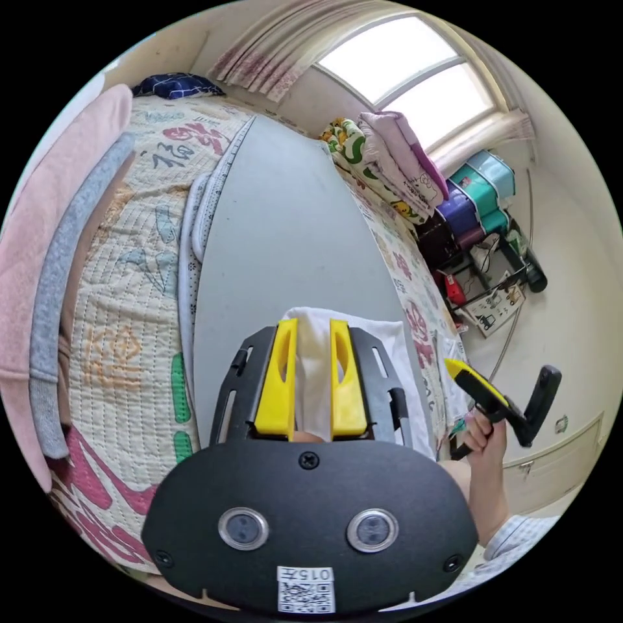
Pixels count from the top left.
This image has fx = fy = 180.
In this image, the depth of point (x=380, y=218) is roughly eighty-three centimetres.
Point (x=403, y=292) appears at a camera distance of fifty-seven centimetres.
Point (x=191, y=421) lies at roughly thirteen centimetres from the camera.
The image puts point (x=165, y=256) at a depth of seventeen centimetres.
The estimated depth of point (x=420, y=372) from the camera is thirty-nine centimetres.
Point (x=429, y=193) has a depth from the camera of ninety-six centimetres.
